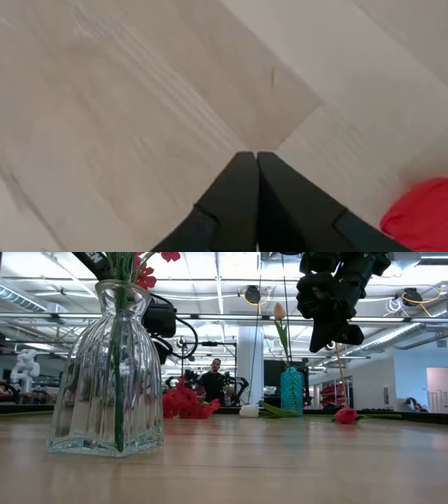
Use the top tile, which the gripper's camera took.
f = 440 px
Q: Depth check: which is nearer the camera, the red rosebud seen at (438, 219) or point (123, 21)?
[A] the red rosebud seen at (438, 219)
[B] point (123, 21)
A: A
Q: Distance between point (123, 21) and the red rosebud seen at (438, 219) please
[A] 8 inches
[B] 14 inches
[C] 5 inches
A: A
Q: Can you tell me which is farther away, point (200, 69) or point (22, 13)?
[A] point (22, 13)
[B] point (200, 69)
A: A
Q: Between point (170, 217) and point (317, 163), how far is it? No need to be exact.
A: 4 inches
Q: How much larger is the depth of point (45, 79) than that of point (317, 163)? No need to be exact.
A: 2 inches
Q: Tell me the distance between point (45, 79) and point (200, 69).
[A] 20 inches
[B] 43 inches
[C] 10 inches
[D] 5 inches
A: D
